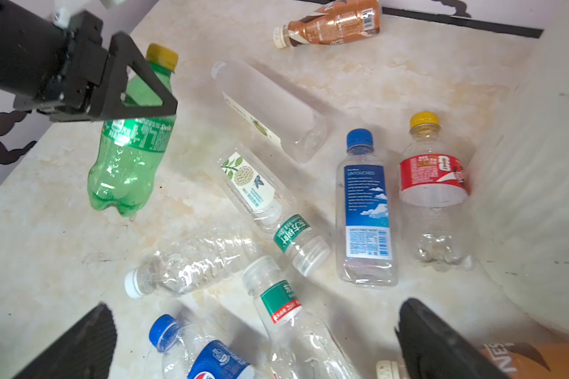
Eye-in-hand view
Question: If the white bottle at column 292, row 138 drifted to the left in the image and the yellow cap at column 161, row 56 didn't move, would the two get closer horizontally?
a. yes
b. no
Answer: a

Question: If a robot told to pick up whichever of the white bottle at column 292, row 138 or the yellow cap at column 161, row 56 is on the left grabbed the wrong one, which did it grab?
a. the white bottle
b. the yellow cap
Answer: a

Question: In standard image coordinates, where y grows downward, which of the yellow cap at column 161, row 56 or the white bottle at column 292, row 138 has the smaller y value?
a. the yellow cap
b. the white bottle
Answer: a

